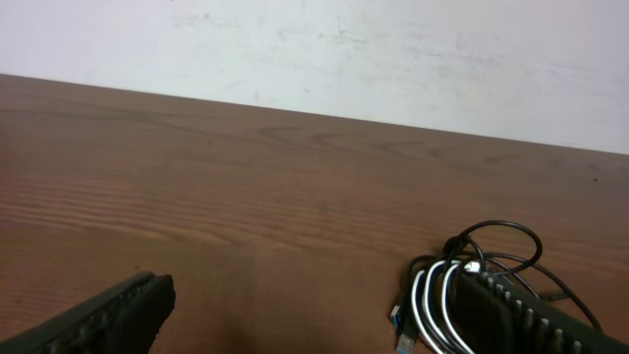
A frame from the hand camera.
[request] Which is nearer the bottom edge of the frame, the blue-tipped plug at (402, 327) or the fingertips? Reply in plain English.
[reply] The blue-tipped plug at (402, 327) is nearer the bottom of the frame than the fingertips.
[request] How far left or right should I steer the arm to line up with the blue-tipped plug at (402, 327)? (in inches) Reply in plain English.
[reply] Lining my fingers up with the blue-tipped plug at (402, 327) takes a sideways move of 2.9 inches to the right.
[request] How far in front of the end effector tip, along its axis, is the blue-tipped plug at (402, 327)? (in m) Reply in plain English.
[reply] The blue-tipped plug at (402, 327) lies ahead of the gripper tips, along the gripper axis, by 0.114 metres.
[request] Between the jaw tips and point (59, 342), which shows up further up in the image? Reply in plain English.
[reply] In the image, the jaw tips appear further up.
